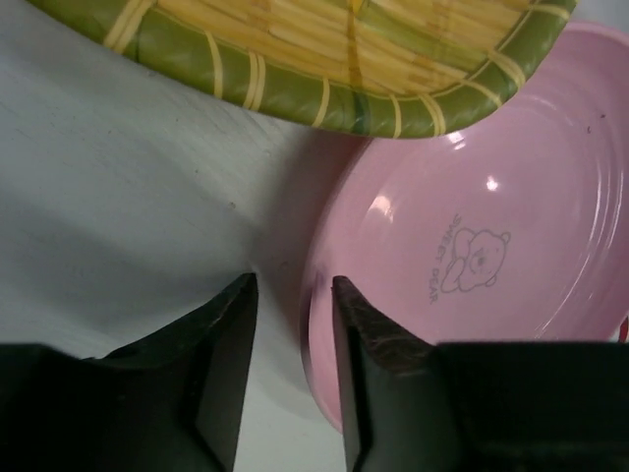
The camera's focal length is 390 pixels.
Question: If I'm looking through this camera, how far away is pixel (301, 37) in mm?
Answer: 93

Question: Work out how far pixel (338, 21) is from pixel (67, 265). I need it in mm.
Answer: 106

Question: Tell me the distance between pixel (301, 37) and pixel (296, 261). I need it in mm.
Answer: 83

